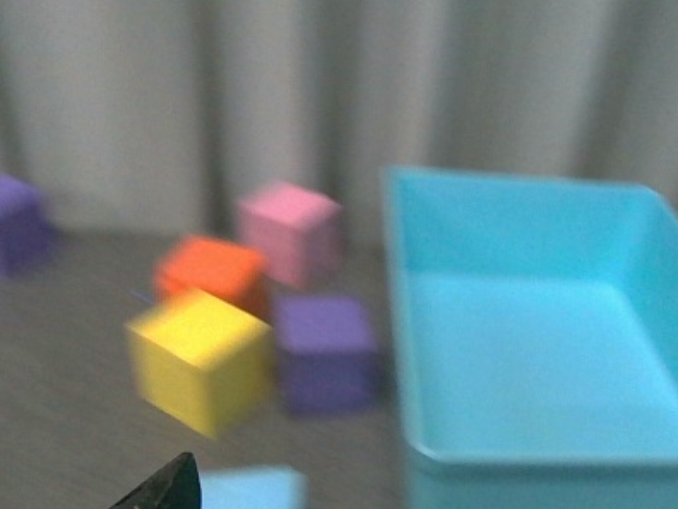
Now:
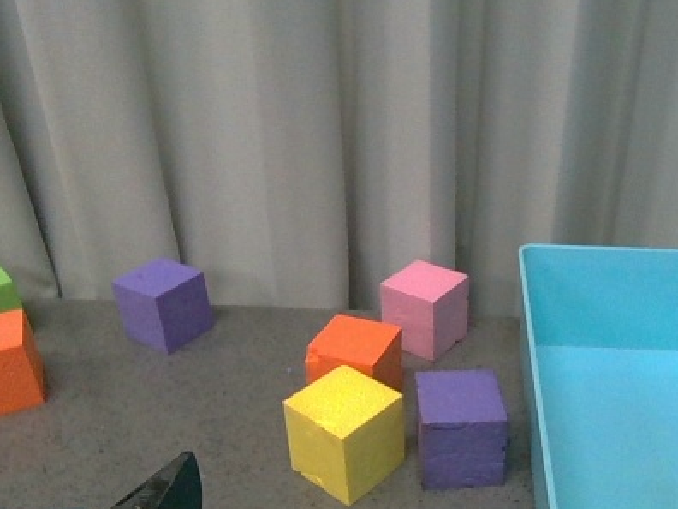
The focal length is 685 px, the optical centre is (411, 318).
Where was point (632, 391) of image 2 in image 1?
[496, 319]
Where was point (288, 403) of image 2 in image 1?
[142, 333]
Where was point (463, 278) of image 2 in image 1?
[330, 203]
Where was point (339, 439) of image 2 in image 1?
[200, 370]
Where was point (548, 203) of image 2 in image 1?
[419, 128]
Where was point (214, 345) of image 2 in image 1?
[58, 270]
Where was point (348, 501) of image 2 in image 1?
[209, 433]
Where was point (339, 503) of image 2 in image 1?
[199, 435]
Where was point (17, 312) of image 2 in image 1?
out of view
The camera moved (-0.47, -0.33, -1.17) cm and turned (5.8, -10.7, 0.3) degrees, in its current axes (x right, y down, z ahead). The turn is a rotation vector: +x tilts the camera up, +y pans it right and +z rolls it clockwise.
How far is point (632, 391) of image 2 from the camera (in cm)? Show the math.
Match in image 1: (496, 319)
Lens distortion: small
Corrected for the turn = (496, 319) rotated by (-5.8, 10.7, -0.3) degrees = (632, 390)
Shift in y = 390 - 391 = -1 px, too small to triangulate
Depth by eye ≈ 57.4 cm
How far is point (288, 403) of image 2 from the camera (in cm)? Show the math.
Match in image 1: (142, 333)
Lens distortion: small
Corrected for the turn = (142, 333) rotated by (-5.8, 10.7, -0.3) degrees = (280, 401)
Shift in x = 280 - 288 = -8 px, too small to triangulate
Depth by eye ≈ 46.4 cm
